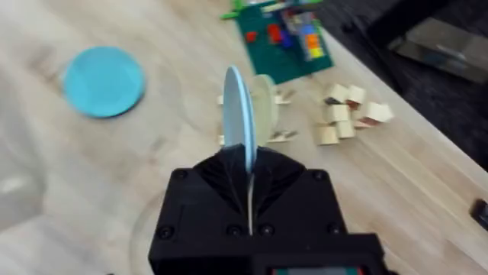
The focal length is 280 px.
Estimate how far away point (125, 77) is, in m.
0.450
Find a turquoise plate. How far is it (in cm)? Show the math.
Location: (103, 80)
Endpoints: (77, 55), (131, 109)
Size in the image = √((131 − 77)² + (109 − 55)²) = 76 px
Actual size ≈ 11.8 cm
Depth = focal length × actual size / size in the image = 280 × 11.8 / 76 = 43.5 cm
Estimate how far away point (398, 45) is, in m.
1.725
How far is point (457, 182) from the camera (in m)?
0.581
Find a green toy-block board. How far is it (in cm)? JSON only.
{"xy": [284, 66], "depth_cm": 52.3}
